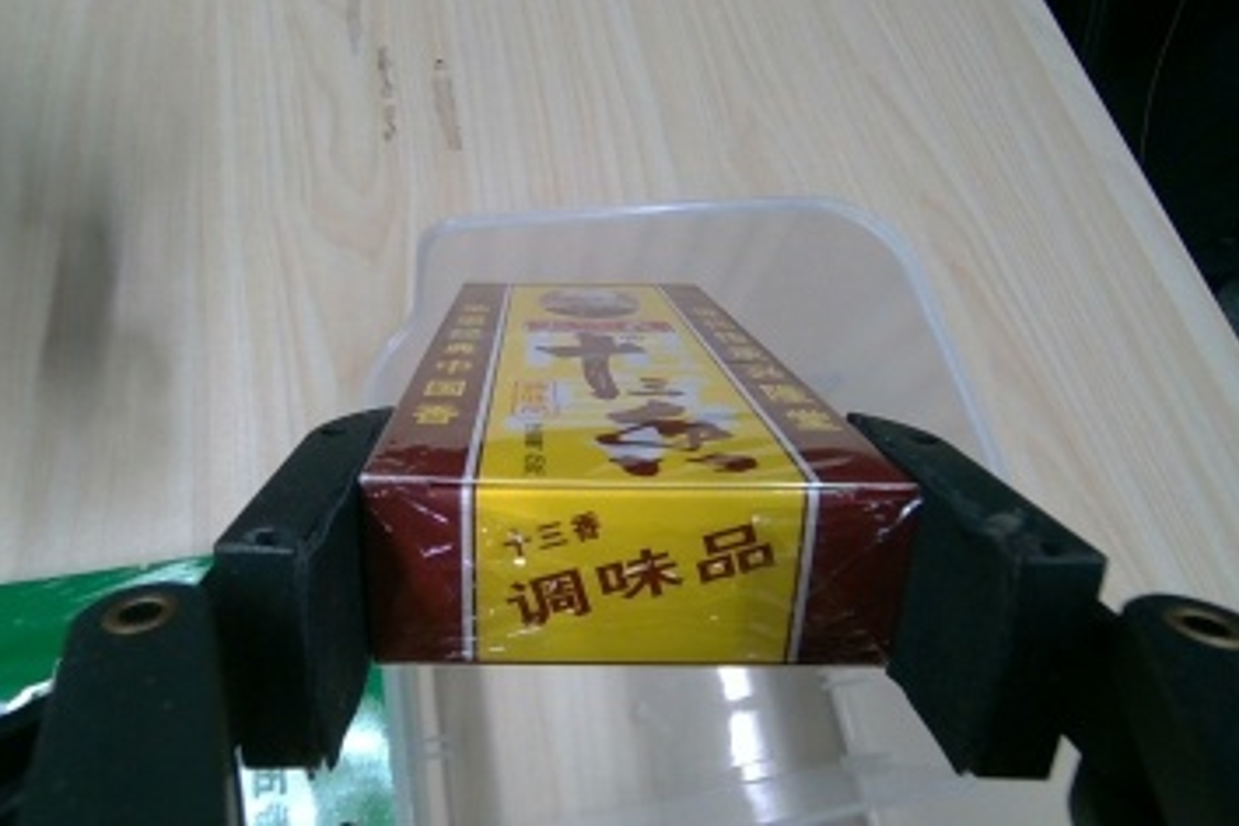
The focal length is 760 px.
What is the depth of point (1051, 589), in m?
0.066
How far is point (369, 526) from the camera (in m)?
0.079
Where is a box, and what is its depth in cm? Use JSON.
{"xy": [638, 509], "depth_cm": 7.8}
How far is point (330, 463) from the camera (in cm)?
8.3
